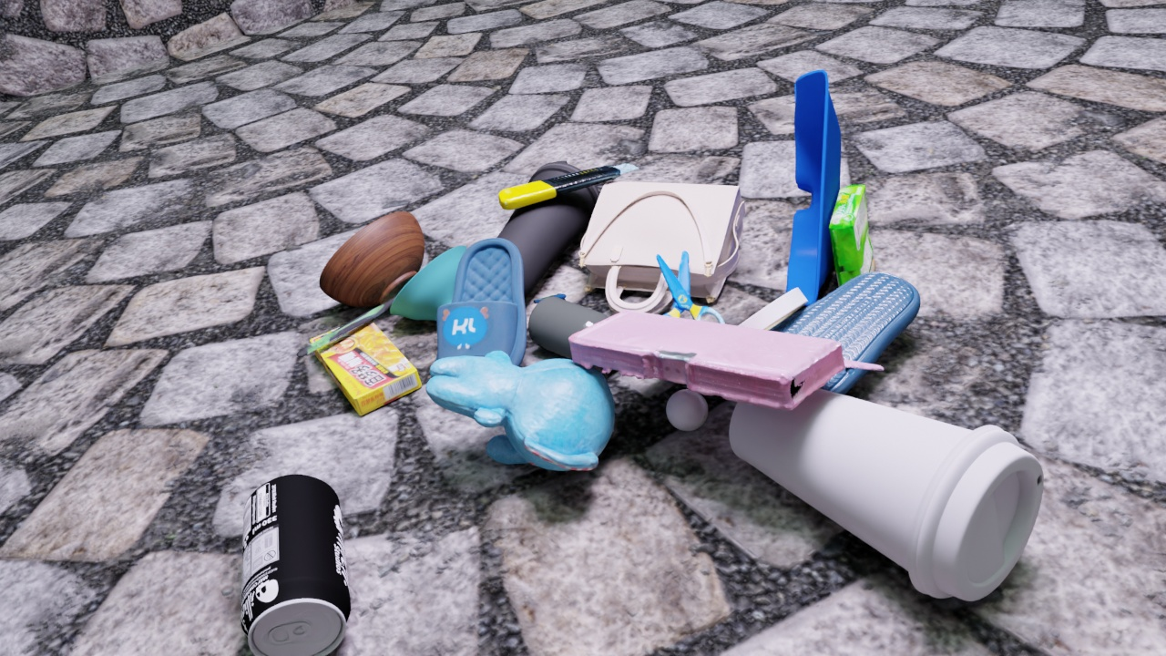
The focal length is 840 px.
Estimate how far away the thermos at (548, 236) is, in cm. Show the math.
Opposite edges: (587, 188), (526, 296)
Actual size across the line of sight ≈ 16.1 cm
Size in the image = √((587 - 526)² + (296 - 188)²) = 124 px
Distance = focal length × actual size / size in the image = 840 × 16.1 / 124 = 109.1 cm
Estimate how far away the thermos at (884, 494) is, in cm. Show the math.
Opposite edges: (738, 403), (993, 591)
Actual size across the line of sight ≈ 25.2 cm
Size in the image = √((993 - 738)² + (591 - 403)²) = 317 px
Distance = focal length × actual size / size in the image = 840 × 25.2 / 317 = 66.8 cm
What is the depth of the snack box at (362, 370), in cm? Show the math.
Opposite edges: (338, 386), (403, 353)
Actual size across the line of sight ≈ 8.3 cm
Size in the image = √((403 - 338)² + (386 - 353)²) = 73 px
Distance = focal length × actual size / size in the image = 840 × 8.3 / 73 = 95.5 cm
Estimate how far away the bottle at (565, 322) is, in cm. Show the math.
Opposite edges: (528, 329), (607, 315)
Actual size across the line of sight ≈ 8.8 cm
Size in the image = √((607 - 528)² + (329 - 315)²) = 80 px
Distance = focal length × actual size / size in the image = 840 × 8.8 / 80 = 92.4 cm
